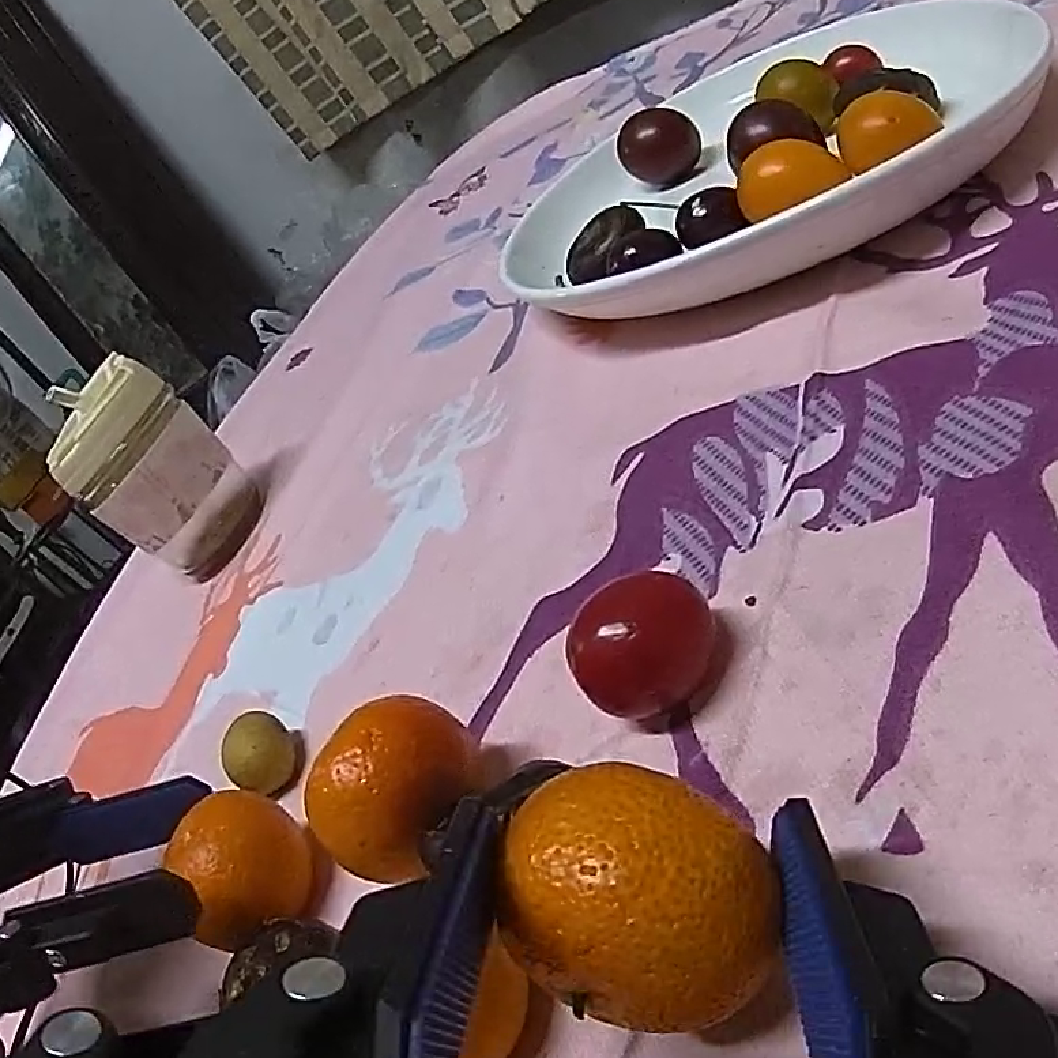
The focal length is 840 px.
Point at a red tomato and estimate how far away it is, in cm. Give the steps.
Pixel: (643, 637)
Edges: (575, 678), (710, 611)
Size in pixels = sqrt((710 - 575)^2 + (678 - 611)^2) = 151 px
Real size: about 3.1 cm
Depth = focal length * real size / size in pixels = 840 * 3.1 / 151 = 17.2 cm
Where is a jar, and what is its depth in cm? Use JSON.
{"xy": [136, 454], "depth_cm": 37.0}
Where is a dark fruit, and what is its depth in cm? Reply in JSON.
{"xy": [764, 121], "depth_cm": 28.1}
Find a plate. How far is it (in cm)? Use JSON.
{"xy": [983, 48], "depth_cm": 27.7}
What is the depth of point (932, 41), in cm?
30.9
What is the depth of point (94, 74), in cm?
117.1
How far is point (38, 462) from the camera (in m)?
2.234
